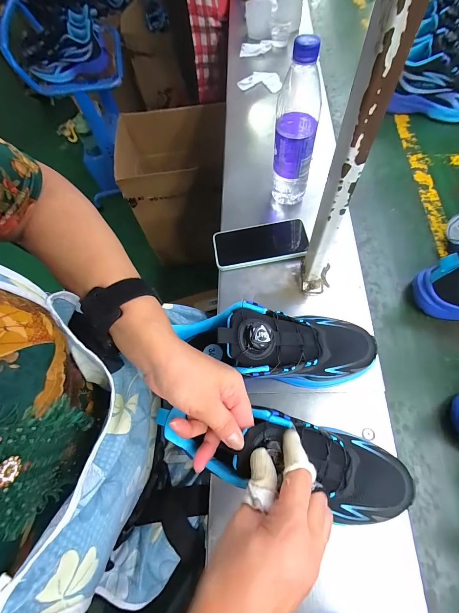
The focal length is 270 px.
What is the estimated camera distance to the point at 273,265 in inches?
18.26

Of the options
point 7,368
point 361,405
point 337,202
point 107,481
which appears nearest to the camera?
point 7,368

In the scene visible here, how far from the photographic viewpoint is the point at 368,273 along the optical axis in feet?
1.511

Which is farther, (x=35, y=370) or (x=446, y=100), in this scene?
(x=446, y=100)

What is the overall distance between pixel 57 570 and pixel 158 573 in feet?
0.737

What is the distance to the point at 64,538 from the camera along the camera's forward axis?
0.184m

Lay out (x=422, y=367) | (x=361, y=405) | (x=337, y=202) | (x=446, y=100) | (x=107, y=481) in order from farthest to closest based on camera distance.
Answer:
(x=446, y=100)
(x=422, y=367)
(x=361, y=405)
(x=337, y=202)
(x=107, y=481)

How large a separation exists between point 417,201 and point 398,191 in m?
0.041

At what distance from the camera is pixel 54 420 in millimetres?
168

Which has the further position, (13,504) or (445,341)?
(445,341)

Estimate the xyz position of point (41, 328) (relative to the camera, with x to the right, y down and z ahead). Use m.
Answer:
(-0.109, 0.014, 0.171)

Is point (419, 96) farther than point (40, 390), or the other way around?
point (419, 96)

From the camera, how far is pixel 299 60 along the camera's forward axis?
328 mm

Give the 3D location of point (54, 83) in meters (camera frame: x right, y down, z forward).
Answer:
(-0.568, -0.734, 0.978)

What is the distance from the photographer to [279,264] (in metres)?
0.465

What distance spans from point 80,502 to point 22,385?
0.282 ft

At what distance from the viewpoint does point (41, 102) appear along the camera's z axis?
1735 millimetres

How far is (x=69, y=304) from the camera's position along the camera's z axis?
24.9 centimetres

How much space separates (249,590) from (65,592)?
0.122 meters

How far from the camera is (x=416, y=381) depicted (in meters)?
0.381

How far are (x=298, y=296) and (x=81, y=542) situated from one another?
36.6 centimetres

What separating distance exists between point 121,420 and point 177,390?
0.065 m

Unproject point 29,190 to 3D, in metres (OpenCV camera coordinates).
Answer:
(-0.157, -0.092, 0.236)
